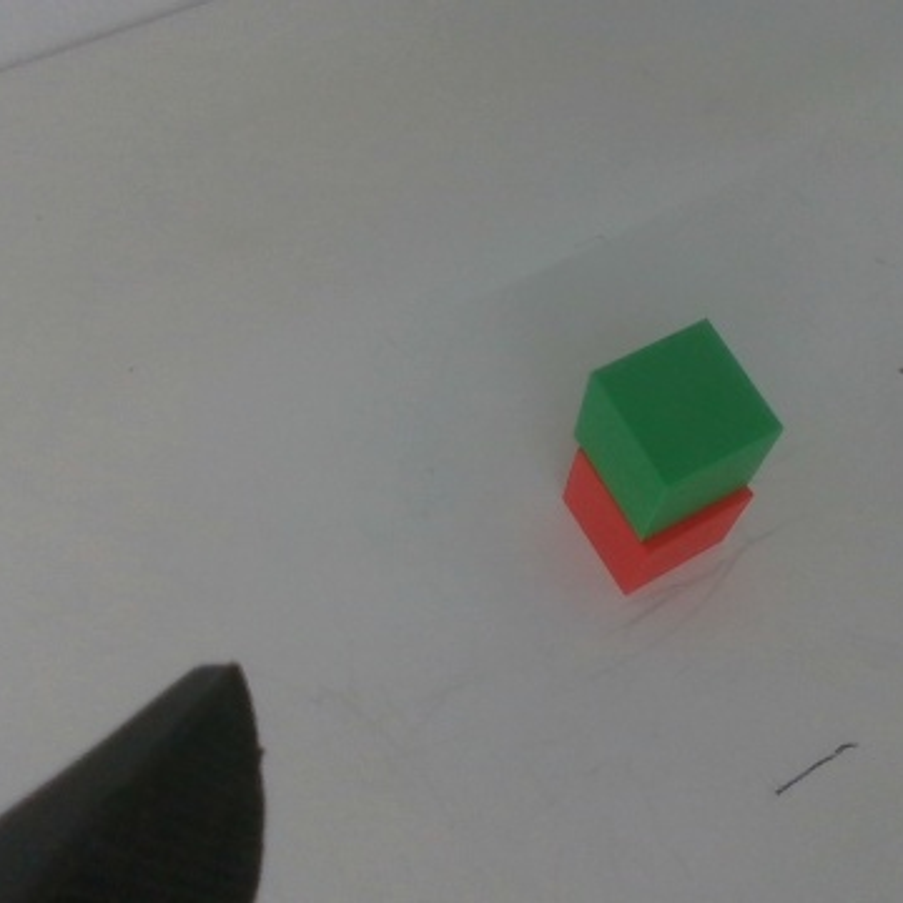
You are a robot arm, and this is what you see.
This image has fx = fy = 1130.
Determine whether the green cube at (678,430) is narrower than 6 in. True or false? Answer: true
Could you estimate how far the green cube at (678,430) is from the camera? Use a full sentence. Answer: Measured from the camera, the green cube at (678,430) is 14.9 in away.
